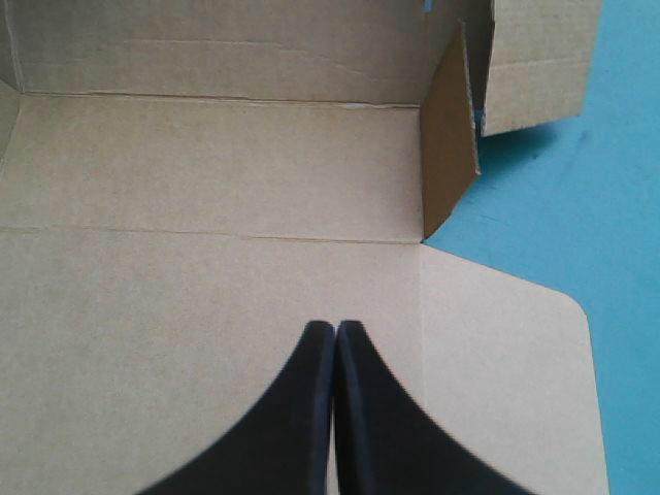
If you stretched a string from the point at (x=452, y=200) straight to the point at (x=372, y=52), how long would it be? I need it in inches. 4.7 in
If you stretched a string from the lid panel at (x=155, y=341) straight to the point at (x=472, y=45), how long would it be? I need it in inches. 10.0 in
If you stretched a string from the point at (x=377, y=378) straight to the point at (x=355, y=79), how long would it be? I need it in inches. 11.2 in
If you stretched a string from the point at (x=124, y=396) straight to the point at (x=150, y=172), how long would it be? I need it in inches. 5.5 in
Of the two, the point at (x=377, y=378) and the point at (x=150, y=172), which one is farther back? The point at (x=150, y=172)
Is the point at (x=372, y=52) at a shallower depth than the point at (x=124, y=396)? No
